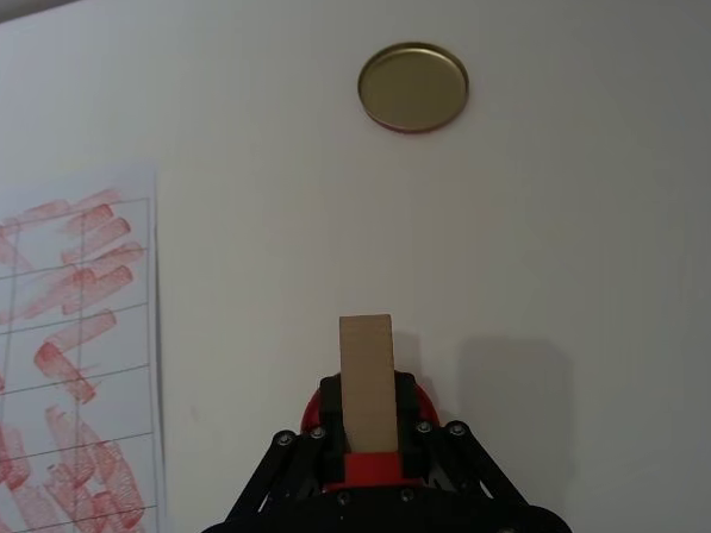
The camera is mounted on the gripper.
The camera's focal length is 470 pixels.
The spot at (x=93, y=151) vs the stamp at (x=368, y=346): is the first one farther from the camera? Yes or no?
Yes
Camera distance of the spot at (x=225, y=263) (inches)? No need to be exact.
10
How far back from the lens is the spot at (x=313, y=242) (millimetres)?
252
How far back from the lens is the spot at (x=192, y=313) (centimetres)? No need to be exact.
24
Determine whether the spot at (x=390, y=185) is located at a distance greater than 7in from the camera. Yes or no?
Yes
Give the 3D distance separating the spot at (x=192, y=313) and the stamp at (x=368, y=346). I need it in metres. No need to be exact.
0.12
